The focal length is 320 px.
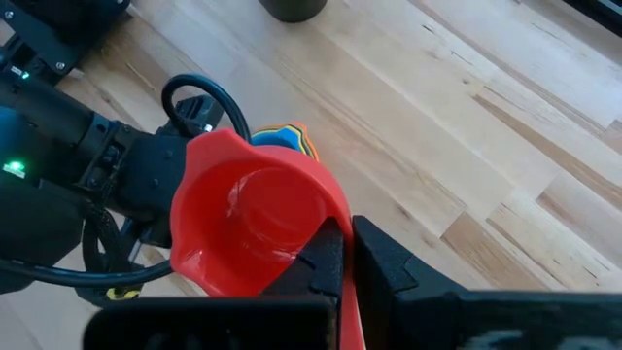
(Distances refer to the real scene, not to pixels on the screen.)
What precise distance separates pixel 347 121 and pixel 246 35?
0.529 feet

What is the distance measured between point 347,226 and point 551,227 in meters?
0.310

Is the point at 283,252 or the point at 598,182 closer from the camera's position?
the point at 283,252

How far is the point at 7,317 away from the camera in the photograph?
373 millimetres

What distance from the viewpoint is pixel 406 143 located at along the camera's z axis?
335 millimetres

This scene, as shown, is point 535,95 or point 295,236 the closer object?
point 295,236

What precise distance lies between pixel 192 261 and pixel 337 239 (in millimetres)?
60

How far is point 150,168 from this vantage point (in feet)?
0.677

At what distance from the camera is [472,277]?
312 millimetres

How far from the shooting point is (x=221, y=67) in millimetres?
373

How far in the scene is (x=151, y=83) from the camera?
383 millimetres

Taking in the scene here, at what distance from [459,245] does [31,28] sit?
554mm

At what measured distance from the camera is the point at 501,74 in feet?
1.080

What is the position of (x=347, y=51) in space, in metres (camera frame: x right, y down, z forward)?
(0.034, -0.141, 0.354)

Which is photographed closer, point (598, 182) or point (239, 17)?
point (598, 182)

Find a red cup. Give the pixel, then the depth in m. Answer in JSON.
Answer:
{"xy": [247, 219], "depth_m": 0.129}

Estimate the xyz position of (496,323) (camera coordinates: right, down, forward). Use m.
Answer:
(0.020, 0.016, 0.035)

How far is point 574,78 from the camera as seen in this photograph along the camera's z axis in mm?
319
